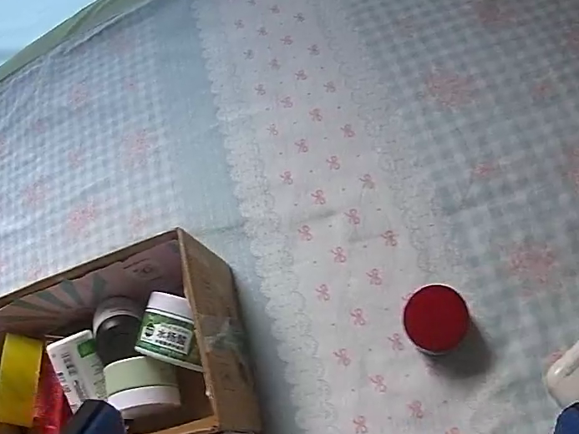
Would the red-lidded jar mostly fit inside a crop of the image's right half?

yes

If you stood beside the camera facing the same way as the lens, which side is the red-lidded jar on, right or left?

right

